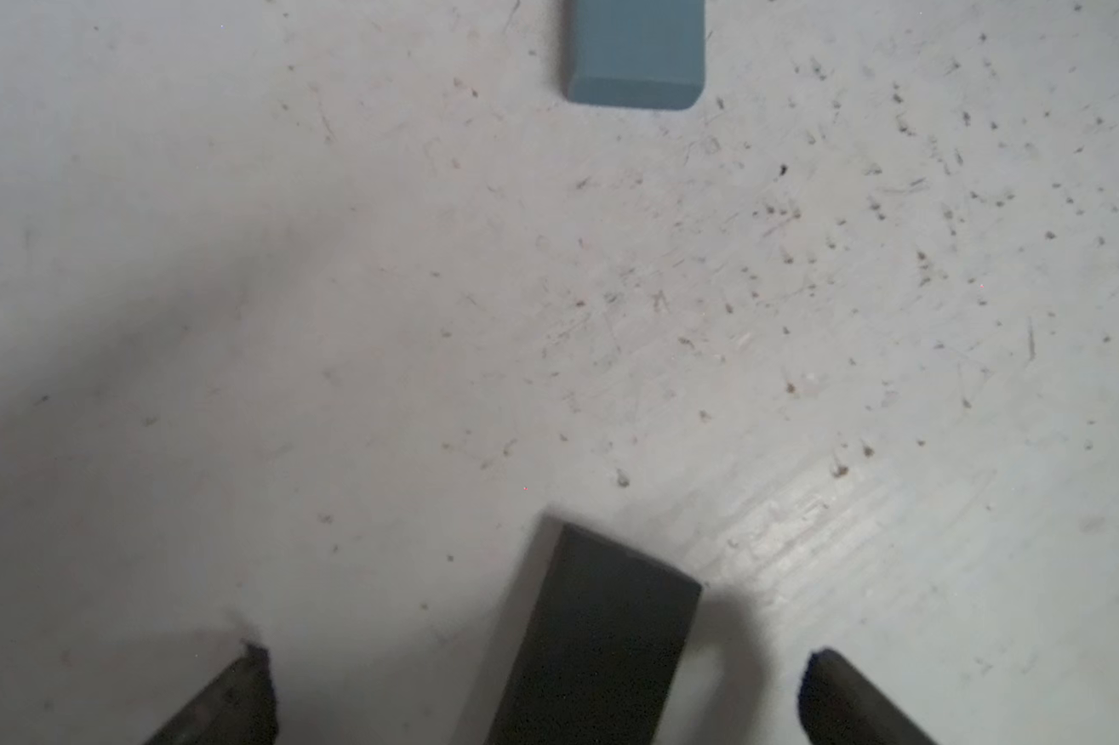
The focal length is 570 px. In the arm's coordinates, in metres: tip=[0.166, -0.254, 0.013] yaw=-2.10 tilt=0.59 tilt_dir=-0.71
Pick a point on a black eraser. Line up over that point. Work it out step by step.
Black eraser: pixel (587, 695)
Going straight down, the gripper lands at: (531, 678)
Gap right in the image: about 0.009 m
Gap up in the image: about -0.002 m
Image right, in the arm's axes = (cos(yaw), sin(yaw)) = (cos(-2.10), sin(-2.10)) = (-0.505, -0.863)
Image up, in the arm's axes = (-sin(yaw), cos(yaw)) = (0.863, -0.505)
Move = gap right * image right + gap up * image up = 0.009 * (-0.505, -0.863) + (-0.002) * (0.863, -0.505) = (-0.006, -0.007) m
Goal = tip + move = (0.166, -0.254) + (-0.006, -0.007) = (0.160, -0.261) m
Distance to move = sqrt((-0.006)^2 + (-0.007)^2) = 0.009 m
Lined up to begin with (within 0.02 m)? 0.009 < 0.02, so yes
